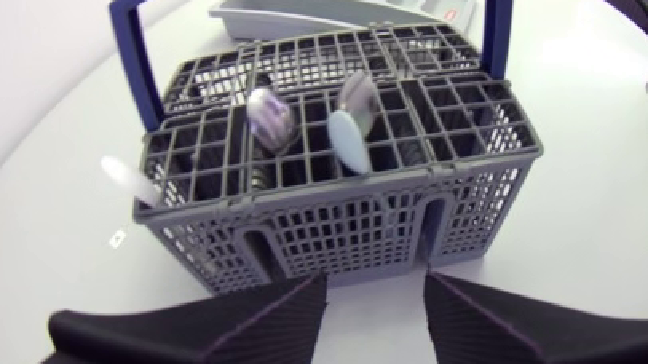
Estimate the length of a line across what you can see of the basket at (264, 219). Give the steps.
Physical span ≈ 17.8 cm
Edges: (318, 35), (351, 282)
Span in the image = √((351 − 318)² + (282 − 35)²) = 249 px
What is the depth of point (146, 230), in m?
0.284
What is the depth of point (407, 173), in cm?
17.6
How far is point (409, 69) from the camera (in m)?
0.223
